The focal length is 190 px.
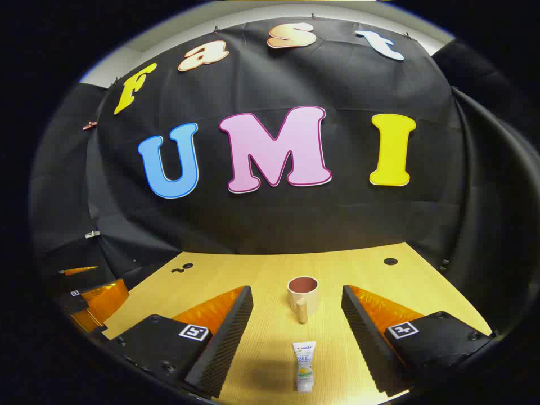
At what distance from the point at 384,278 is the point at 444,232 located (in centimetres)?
47.8

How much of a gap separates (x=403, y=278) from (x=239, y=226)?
2.044 feet

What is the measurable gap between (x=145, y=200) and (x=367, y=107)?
40.08 inches

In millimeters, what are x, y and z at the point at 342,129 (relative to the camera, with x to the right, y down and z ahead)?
(228, -273, 515)

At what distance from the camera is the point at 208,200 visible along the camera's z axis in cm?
67.7

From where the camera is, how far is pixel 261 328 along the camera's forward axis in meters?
0.339

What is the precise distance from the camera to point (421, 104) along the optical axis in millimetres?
399

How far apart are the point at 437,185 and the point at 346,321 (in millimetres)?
657

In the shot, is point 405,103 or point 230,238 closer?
point 405,103

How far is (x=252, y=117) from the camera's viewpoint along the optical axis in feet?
1.763

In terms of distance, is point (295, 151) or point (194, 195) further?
point (194, 195)

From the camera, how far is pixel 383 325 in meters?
0.065

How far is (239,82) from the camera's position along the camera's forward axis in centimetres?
50.3

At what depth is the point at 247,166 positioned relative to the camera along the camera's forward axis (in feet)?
1.955

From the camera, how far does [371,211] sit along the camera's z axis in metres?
0.589

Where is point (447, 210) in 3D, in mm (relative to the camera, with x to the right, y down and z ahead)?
(760, 33, 501)

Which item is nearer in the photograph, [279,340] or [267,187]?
[279,340]

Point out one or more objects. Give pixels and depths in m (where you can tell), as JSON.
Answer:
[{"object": "desktop", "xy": [271, 270], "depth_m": 0.628}, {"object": "cup", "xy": [303, 296], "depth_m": 0.350}, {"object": "small white toothpaste tube", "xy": [304, 365]}]
